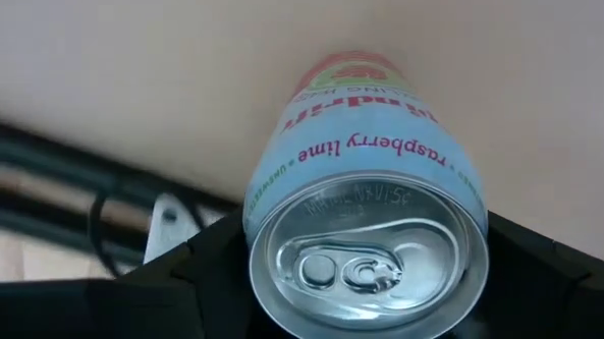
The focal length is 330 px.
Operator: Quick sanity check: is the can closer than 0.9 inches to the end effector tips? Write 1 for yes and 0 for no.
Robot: 0
